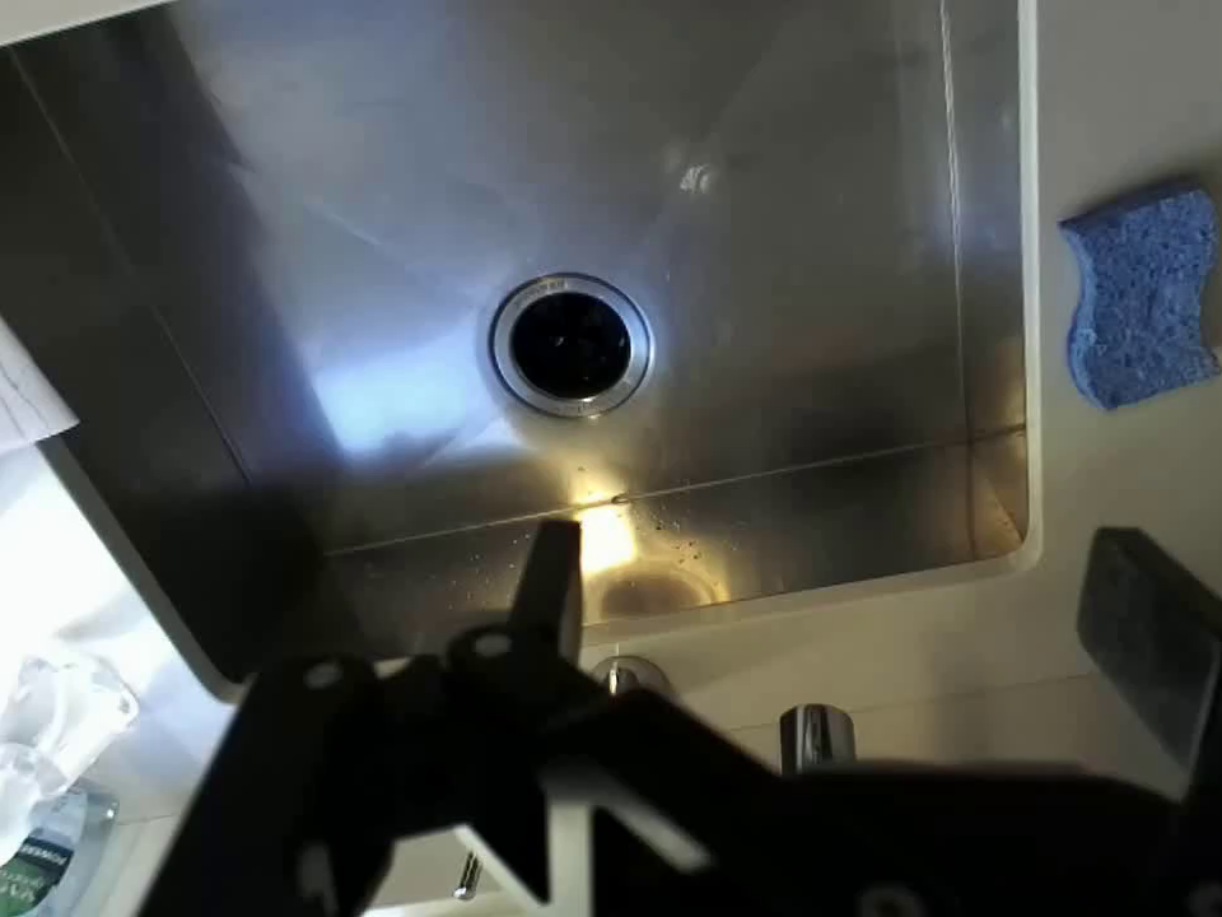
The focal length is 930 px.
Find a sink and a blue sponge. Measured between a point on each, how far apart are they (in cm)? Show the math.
Sink: at (802, 279), depth ≈ 66.8 cm
Blue sponge: at (1144, 301), depth ≈ 47.4 cm
Gap across the image ≈ 15.2 cm
Depth gap = 66.8 − 47.4 = 19.4 cm
Distance = √(gap across the image² + depth gap²) = √(15.2² + 19.4²) = 24.6 cm
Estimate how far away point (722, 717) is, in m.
0.676
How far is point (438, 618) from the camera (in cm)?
69.3
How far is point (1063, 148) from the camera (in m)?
0.453
